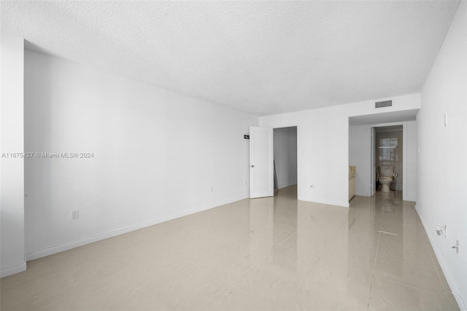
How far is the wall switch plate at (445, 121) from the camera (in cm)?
199.6
